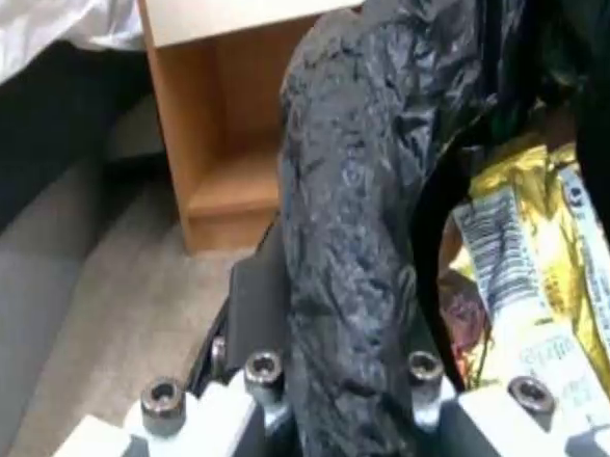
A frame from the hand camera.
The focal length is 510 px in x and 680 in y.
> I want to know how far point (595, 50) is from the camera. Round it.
The depth is 16cm.
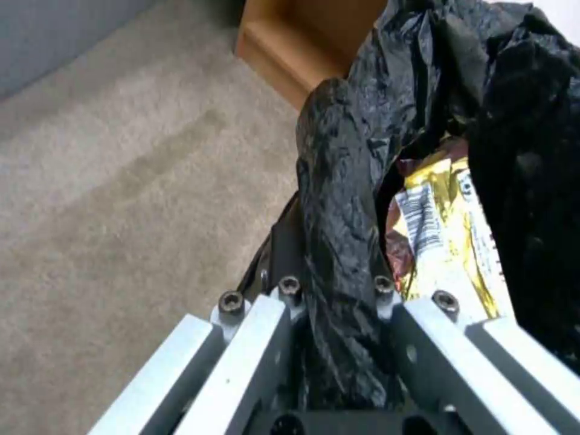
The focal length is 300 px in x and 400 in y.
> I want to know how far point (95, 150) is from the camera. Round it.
The depth is 45cm.
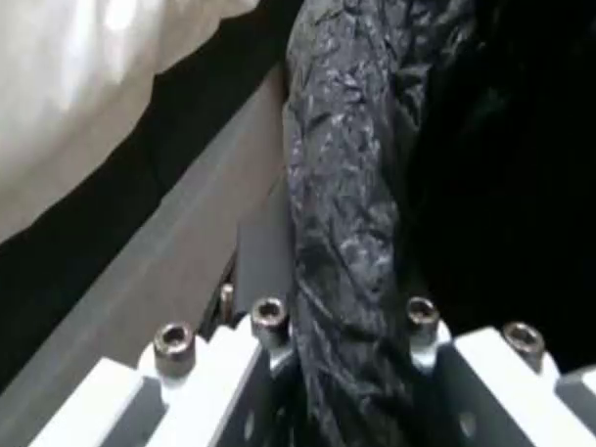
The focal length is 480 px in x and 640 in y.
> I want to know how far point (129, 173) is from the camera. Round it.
The depth is 53cm.
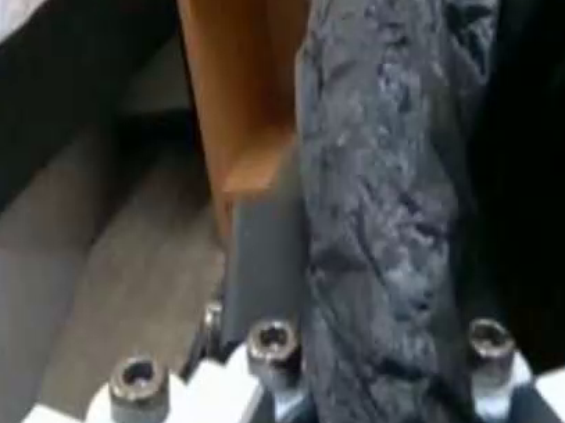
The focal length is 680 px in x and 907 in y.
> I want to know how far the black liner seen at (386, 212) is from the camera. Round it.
The depth is 10cm.
